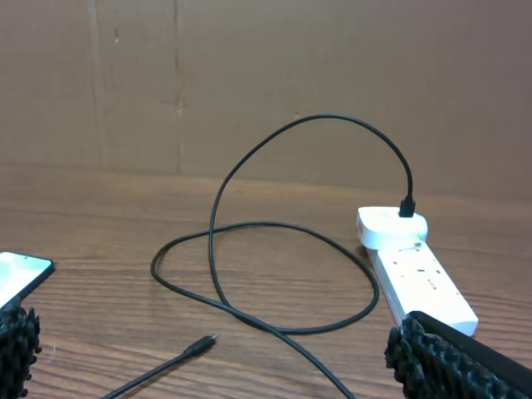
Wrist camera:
To narrow the gap between the power strip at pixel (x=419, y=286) and the phone by nudging only the phone, which side of the phone do you touch, left or right, in the camera's view? Answer: Left
In the camera view, which side of the phone, left or right, faces toward the gripper? Answer: Right
Would a person facing the camera need to reach to their left to get the power strip? Answer: Yes
